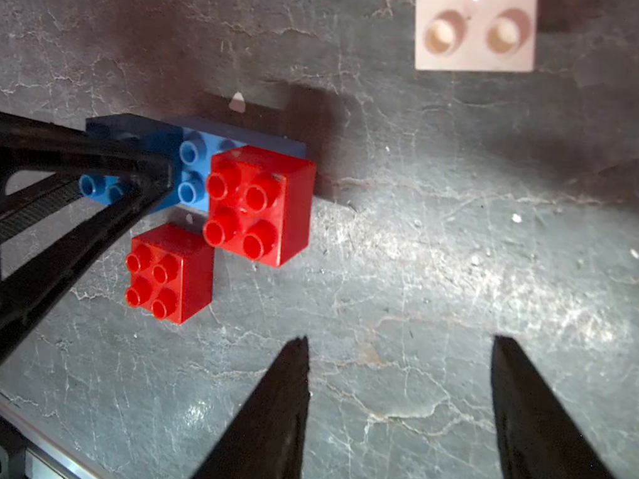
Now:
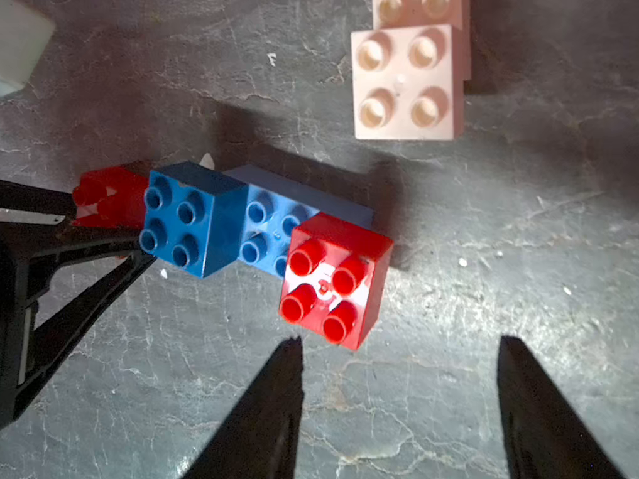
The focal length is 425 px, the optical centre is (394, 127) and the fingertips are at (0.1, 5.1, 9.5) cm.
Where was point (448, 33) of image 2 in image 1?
out of view
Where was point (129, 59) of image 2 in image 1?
out of view
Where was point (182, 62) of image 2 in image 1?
out of view
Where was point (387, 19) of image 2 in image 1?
out of view
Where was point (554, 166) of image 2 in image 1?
[631, 115]
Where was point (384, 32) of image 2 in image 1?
out of view
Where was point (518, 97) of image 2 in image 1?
[594, 36]
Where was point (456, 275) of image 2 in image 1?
[508, 231]
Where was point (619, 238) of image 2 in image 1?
out of view
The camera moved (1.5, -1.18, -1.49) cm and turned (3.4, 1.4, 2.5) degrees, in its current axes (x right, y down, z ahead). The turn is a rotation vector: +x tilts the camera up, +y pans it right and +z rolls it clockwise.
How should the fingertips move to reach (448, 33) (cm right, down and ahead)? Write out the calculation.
Match in image 1: out of view, so can't triangulate
Depth by eye ~ 12.1 cm
Right of the camera ~ 1.6 cm
Down from the camera ~ -2.5 cm
From the fingertips = (right, down, depth) - fingertips = (1.6, -2.5, 12.1) - (0.1, 5.1, 9.5) = (1.5, -7.6, 2.6) cm
Between the fingers? no
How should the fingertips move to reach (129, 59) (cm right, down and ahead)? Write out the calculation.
Match in image 1: out of view, so can't triangulate
Depth by eye ~ 21.2 cm
Right of the camera ~ -13.3 cm
Down from the camera ~ -3.2 cm
From the fingertips = (right, down, depth) - fingertips = (-13.3, -3.2, 21.2) - (0.1, 5.1, 9.5) = (-13.4, -8.3, 11.7) cm
Between the fingers? no
